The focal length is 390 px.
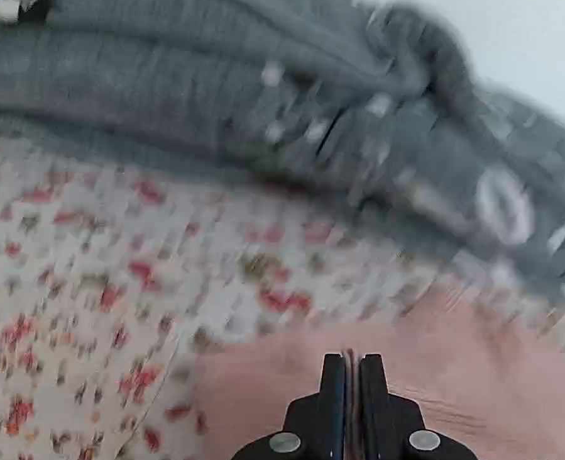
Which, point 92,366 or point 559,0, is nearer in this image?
point 92,366

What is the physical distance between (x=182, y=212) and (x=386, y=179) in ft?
0.595

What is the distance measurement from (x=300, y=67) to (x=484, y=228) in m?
0.239

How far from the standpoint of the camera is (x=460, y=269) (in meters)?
0.367

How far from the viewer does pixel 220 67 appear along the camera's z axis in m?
0.300

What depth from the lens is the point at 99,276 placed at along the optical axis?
0.216 m

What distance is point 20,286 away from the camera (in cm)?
18.7

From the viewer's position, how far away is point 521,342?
27.8 cm

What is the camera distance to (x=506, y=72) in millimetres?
596

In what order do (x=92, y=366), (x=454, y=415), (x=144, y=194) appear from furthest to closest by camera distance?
(x=144, y=194)
(x=454, y=415)
(x=92, y=366)

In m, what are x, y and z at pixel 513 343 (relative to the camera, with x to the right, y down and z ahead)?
(0.191, 0.094, 0.271)

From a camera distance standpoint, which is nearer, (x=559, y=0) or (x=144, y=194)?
(x=144, y=194)

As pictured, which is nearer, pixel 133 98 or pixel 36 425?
pixel 36 425

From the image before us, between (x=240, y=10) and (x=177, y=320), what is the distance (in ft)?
0.807

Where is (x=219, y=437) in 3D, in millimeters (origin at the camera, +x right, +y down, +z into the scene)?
(-30, 87, 147)

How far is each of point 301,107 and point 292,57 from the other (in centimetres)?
4.6

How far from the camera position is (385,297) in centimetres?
30.2

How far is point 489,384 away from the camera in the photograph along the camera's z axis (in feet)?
0.718

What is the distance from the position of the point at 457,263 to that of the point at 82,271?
1.113 ft

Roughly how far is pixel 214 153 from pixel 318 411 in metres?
0.294

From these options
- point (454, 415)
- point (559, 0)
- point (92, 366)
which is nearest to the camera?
point (92, 366)

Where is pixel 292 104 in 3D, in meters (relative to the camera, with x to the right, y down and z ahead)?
(0.006, -0.110, 0.327)

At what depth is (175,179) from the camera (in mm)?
358
